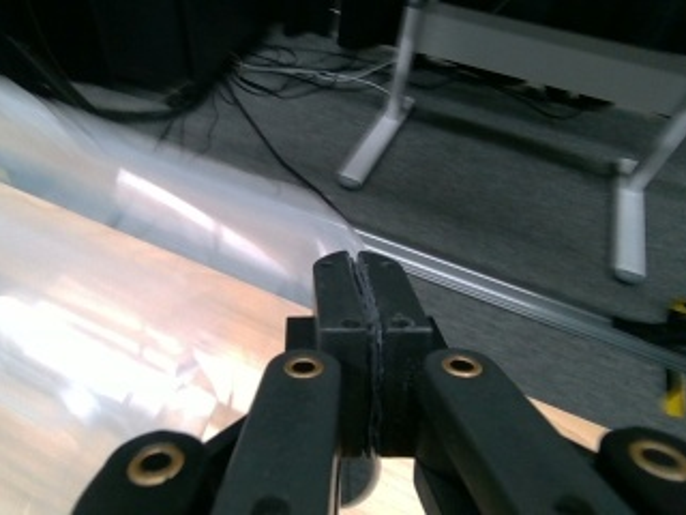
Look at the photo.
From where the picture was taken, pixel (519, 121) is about 167 cm away.
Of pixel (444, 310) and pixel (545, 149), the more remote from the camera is pixel (545, 149).
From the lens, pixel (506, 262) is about 126 cm away.
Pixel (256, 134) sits 149 cm from the camera.
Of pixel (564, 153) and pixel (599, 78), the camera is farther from pixel (564, 153).
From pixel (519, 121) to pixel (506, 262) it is 67 cm.
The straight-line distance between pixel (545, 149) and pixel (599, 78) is 31 cm.
